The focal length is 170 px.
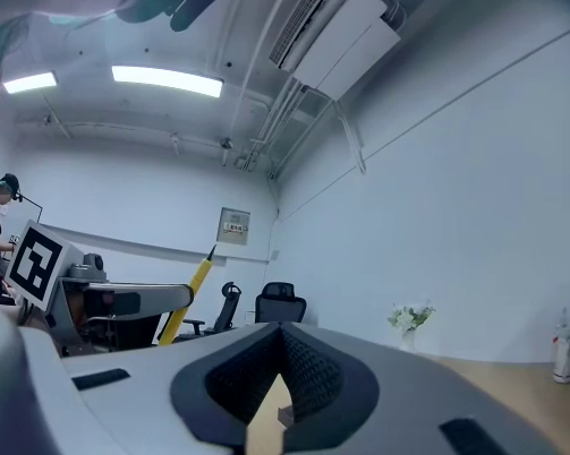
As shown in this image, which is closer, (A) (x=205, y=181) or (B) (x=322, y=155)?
(B) (x=322, y=155)

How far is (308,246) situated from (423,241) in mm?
1204

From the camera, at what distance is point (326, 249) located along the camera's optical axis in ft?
5.214

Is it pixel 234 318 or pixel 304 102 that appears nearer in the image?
pixel 304 102

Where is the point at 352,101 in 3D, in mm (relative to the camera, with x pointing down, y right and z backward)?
(-1386, 731, -1580)

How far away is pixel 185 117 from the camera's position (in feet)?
6.684

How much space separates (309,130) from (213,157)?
1683 millimetres

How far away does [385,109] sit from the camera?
1.169m

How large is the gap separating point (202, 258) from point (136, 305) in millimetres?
2505

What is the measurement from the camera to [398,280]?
0.896 meters

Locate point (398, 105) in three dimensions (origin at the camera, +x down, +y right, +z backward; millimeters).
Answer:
(-970, 877, -1052)

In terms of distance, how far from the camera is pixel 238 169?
2899 mm

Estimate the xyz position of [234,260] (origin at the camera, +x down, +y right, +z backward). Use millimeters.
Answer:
(500, -773, -2486)

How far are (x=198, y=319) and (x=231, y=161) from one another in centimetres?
260.1

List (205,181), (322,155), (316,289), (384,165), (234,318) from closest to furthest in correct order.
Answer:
(384,165)
(316,289)
(322,155)
(234,318)
(205,181)

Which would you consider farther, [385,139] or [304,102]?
[304,102]

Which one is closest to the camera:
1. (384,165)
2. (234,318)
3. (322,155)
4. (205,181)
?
(384,165)

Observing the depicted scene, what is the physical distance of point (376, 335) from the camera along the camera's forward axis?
0.914 meters

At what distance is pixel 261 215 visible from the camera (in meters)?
2.831

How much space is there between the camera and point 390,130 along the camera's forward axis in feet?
3.675

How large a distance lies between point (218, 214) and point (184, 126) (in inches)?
57.34

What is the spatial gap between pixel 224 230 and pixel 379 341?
2360mm

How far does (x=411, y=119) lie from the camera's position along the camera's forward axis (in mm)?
946
